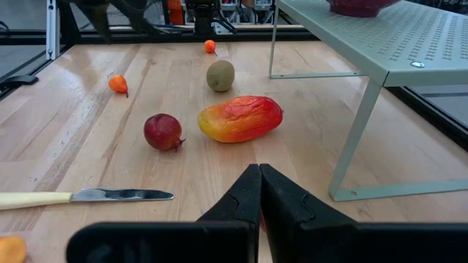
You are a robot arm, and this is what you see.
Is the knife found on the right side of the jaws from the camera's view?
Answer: no
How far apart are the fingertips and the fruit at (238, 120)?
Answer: approximately 208 mm
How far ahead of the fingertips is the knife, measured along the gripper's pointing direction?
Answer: approximately 108 mm
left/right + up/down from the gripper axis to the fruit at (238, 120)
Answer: left 8 mm, then down 41 mm
